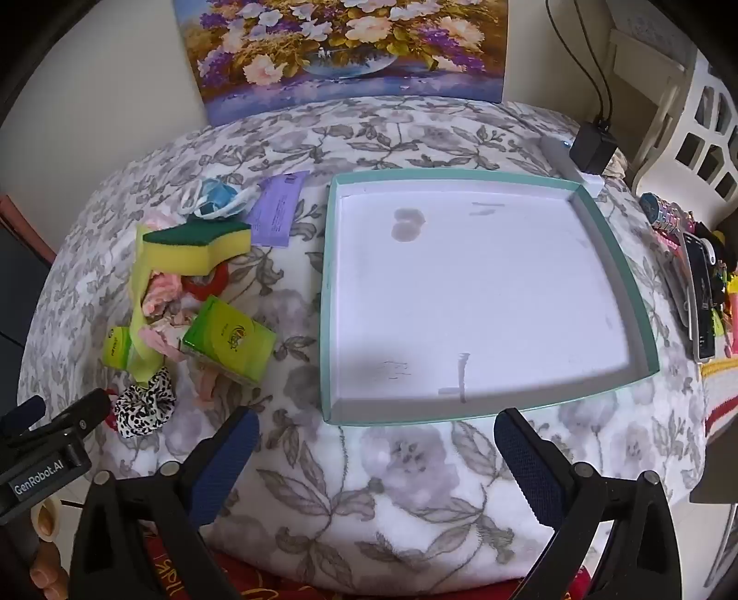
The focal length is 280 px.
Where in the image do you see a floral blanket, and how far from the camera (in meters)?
(406, 485), 0.171 meters

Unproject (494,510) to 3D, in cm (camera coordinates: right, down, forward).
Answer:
(8.5, 13.1, 15.6)

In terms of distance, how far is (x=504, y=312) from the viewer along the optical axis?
0.213 meters

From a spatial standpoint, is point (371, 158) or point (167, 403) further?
point (371, 158)

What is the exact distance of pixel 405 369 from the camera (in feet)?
0.664

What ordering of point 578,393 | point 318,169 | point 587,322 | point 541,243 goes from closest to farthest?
point 578,393
point 587,322
point 541,243
point 318,169

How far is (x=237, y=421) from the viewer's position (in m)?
0.087

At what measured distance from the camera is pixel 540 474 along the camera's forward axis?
2.63 inches

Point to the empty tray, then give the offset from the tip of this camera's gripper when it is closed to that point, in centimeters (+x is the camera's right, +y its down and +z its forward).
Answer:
[614, 259], offset (24.8, -10.5, 8.0)

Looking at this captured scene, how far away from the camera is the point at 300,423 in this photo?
19.3cm

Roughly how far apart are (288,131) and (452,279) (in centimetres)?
35.6

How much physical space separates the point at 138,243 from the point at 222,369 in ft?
0.648

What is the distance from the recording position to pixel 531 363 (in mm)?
195

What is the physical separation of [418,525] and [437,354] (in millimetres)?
126

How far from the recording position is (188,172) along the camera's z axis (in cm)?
35.1

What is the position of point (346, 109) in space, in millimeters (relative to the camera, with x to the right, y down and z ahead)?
(-46, -360, 371)

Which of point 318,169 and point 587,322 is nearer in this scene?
point 587,322

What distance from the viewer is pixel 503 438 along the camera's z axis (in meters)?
0.095

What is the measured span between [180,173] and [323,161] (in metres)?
0.282

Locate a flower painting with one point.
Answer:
(342, 46)
